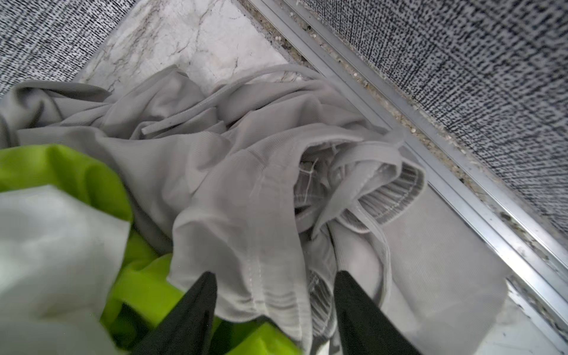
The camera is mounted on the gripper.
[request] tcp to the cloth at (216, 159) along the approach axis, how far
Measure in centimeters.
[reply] 5.5cm
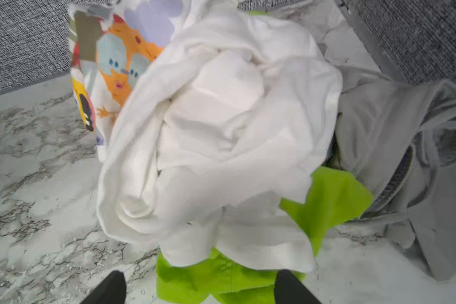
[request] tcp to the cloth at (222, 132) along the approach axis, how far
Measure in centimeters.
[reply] 8.0cm
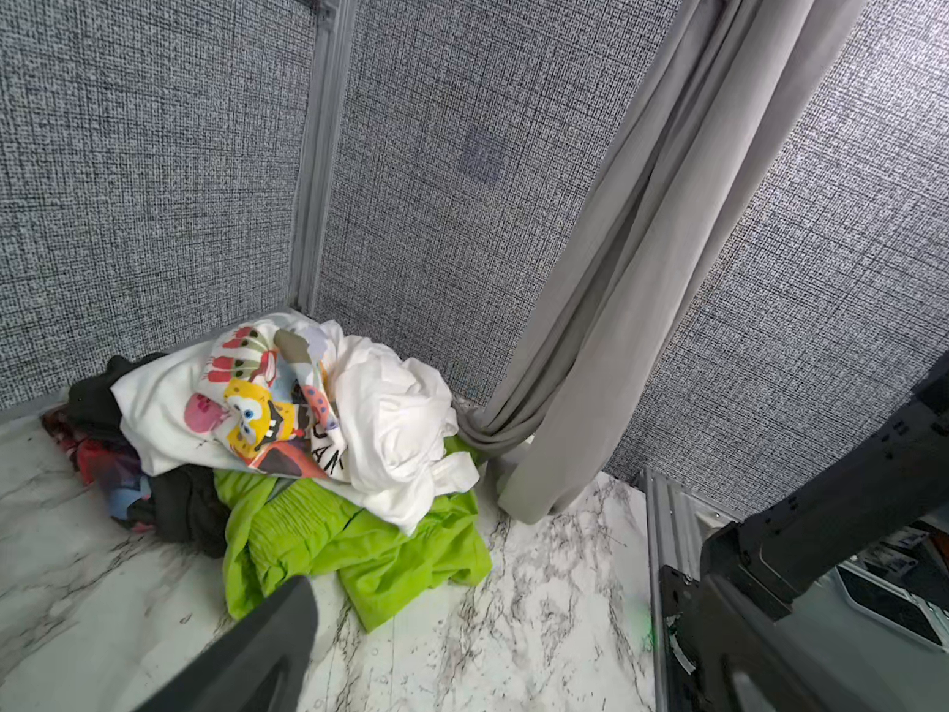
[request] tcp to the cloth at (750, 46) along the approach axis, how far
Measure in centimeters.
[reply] 26.9cm
